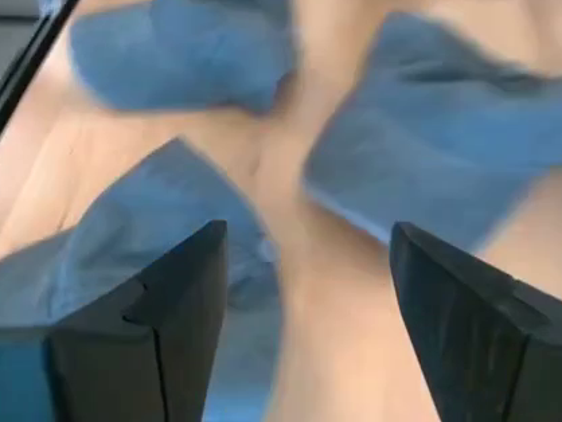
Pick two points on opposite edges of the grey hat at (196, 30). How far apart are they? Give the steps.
Physical size ≈ 19.7 cm
Edges: (71, 30), (291, 30)
Apparent size = 291 - 71 = 220 px
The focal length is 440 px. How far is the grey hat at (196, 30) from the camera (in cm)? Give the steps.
Distance = focal length · physical size / apparent size = 440 · 19.7 / 220 = 39.4 cm
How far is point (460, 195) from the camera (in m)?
0.283
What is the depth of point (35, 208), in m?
0.344
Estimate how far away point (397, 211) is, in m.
0.273
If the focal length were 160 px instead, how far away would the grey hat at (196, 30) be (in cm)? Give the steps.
Distance = focal length · physical size / apparent size = 160 · 19.7 / 220 = 14.3 cm
